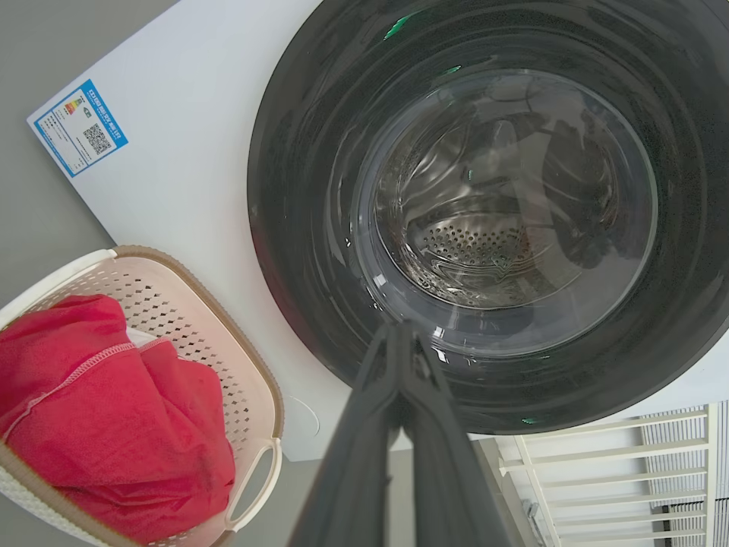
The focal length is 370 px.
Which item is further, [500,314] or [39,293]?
[500,314]

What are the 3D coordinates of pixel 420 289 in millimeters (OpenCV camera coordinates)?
(67, 19, 441)

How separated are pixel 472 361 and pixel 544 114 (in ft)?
0.866

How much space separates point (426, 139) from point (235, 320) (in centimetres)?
31.5

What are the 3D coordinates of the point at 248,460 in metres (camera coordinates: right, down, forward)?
(-0.130, 0.213, 0.444)

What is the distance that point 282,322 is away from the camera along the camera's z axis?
1.535 feet

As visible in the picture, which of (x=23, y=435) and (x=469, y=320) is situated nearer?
(x=23, y=435)

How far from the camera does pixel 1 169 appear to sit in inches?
15.76

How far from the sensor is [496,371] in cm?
40.1

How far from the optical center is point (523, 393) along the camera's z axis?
39.0 cm

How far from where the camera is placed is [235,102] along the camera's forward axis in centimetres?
34.8

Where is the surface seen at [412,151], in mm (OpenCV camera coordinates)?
(47, -118, 357)

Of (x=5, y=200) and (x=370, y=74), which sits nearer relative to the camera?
(x=370, y=74)

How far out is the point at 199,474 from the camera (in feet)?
1.147

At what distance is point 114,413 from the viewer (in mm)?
302

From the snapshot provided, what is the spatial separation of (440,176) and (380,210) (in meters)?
0.072

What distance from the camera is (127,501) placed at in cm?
33.9

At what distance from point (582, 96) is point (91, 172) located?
498 millimetres

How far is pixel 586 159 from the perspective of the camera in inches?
12.47

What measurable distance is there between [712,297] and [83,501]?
0.559m

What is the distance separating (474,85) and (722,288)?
0.907 ft
